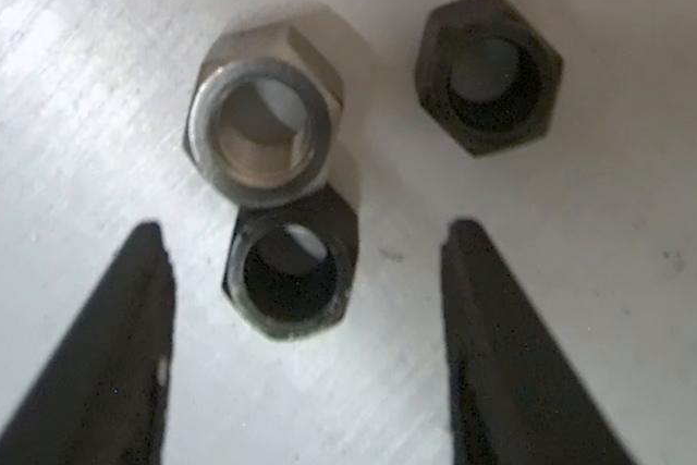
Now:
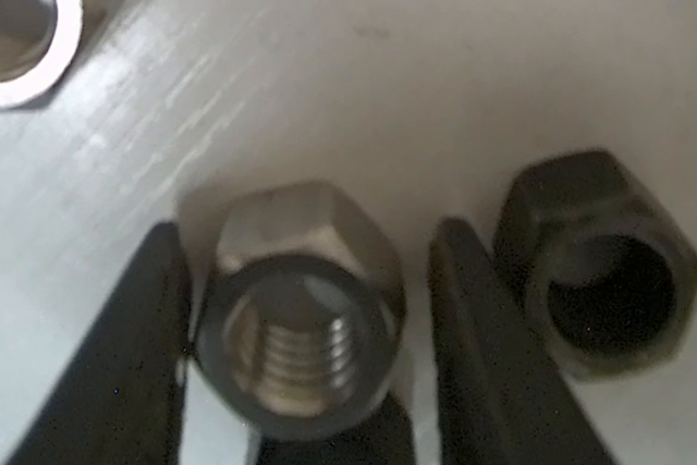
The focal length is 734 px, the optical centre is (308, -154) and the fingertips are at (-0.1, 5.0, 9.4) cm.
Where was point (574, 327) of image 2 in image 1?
[473, 119]
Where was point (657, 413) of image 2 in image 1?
[541, 198]
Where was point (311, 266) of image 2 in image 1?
[272, 74]
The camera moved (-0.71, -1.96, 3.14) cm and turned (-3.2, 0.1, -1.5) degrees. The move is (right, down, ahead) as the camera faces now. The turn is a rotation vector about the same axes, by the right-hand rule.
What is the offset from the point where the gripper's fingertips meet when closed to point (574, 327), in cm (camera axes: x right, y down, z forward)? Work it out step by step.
In image 1: (473, 119)
Lens distortion: small
Without the rotation = (473, 119) rotated by (3.2, -0.1, 1.5) degrees = (462, 77)
Disparity in y = 77 - 327 = -250 px
Pixels from centre = 77 - (-154) = 231 px
Depth = (focal length × move down - pixels from centre × move ahead) / disparity = (734 × (-1.96) - 231 × 3.14) / (-250) = (-1438.64 - 725.34) / (-250) = -2163.98 / (-250) = 8.7 cm
Right of the camera ≈ 3.1 cm
Down from the camera ≈ 5.3 cm
From the fingertips = (right, down, depth) - fingertips = (3.1, 5.3, 8.7) - (-0.1, 5.0, 9.4) = (3.2, 0.3, -0.7) cm
If I closed now, would that point be between the fingertips? maybe
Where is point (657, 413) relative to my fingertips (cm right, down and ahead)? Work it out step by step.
In image 1: (541, 198)
Lens distortion: small
Without the rotation = (541, 198) rotated by (3.2, -0.1, 1.5) degrees = (525, 154)
Disparity in y = 154 - 413 = -259 px
Pixels from centre = 154 - (-154) = 308 px
Depth = (focal length × move down - pixels from centre × move ahead) / disparity = (734 × (-1.96) - 308 × 3.14) / (-259) = (-1438.64 - 967.12) / (-259) = -2405.76 / (-259) = 9.3 cm
Right of the camera ≈ 4.4 cm
Down from the camera ≈ 6.8 cm
From the fingertips = (right, down, depth) - fingertips = (4.4, 6.8, 9.3) - (-0.1, 5.0, 9.4) = (4.5, 1.8, -0.1) cm
If I closed now, would that point be between the fingertips? maybe
